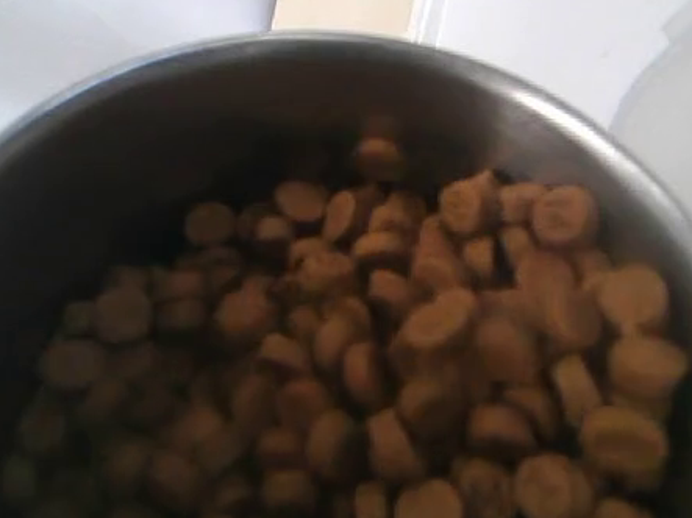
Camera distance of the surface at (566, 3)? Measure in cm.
35.3

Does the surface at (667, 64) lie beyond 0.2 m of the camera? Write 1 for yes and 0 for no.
0

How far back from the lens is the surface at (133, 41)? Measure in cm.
51.0

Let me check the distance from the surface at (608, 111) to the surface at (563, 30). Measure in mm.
50

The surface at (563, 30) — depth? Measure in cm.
35.3

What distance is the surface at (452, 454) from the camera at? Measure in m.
0.078

